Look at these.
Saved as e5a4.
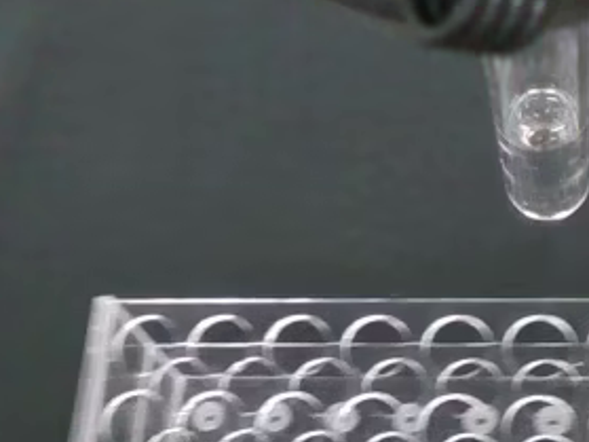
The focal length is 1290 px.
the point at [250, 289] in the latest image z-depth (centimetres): 47.3
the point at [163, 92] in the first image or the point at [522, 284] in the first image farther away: point at [163, 92] in the first image
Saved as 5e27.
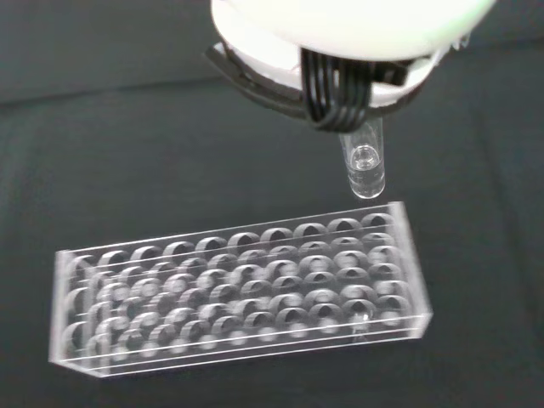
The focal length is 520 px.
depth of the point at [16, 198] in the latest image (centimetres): 49.6
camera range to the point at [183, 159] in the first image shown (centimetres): 50.6
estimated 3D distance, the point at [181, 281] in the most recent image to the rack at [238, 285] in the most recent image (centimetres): 4.8
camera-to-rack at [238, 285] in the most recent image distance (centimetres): 42.5
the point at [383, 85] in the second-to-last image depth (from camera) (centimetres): 50.1
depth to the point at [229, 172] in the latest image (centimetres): 47.7
